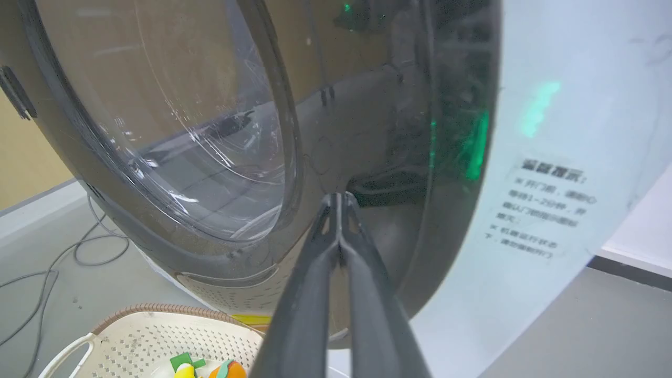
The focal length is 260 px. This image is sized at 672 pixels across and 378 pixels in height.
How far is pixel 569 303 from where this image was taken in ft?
1.858

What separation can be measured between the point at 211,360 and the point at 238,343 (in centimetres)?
8.0

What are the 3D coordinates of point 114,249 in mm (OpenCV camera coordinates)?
(-628, 175, 709)

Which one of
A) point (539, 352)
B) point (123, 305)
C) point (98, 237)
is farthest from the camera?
point (98, 237)

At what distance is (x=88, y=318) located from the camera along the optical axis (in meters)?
0.547

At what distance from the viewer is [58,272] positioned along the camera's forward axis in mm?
644

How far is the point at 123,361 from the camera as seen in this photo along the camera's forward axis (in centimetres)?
41.2

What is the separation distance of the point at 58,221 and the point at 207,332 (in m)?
0.795

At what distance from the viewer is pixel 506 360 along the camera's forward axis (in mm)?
482

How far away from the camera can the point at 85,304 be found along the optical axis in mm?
573

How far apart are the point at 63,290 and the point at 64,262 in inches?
4.30

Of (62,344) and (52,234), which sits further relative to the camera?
(52,234)

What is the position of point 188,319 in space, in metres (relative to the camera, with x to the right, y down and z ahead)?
(-0.244, 0.220, 0.418)

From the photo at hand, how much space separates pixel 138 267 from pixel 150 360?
0.295m

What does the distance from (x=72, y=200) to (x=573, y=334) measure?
151.0 centimetres

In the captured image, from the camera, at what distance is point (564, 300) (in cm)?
57.5

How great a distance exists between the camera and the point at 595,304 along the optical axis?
0.562 m

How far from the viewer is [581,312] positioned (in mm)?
550

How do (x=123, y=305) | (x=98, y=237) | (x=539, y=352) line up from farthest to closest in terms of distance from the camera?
(x=98, y=237)
(x=123, y=305)
(x=539, y=352)

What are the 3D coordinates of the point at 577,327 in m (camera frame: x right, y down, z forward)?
(0.524, 0.303, 0.524)

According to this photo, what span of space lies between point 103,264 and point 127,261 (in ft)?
0.210
